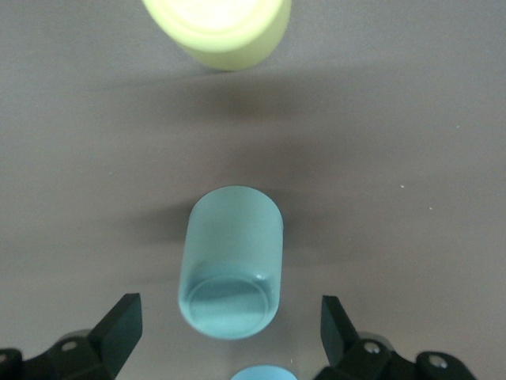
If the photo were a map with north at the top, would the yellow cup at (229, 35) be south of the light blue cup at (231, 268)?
no
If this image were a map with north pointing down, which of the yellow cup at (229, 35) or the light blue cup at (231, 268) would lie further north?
the light blue cup
